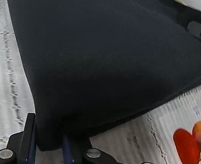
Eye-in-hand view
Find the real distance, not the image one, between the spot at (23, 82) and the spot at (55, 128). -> about 7.0 cm
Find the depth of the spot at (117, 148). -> about 15.0 cm
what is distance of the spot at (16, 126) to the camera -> about 12.7 cm
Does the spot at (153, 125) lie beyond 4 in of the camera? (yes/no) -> yes
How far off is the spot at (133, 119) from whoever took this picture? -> about 17.6 cm
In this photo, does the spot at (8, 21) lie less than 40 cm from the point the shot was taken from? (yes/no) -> yes
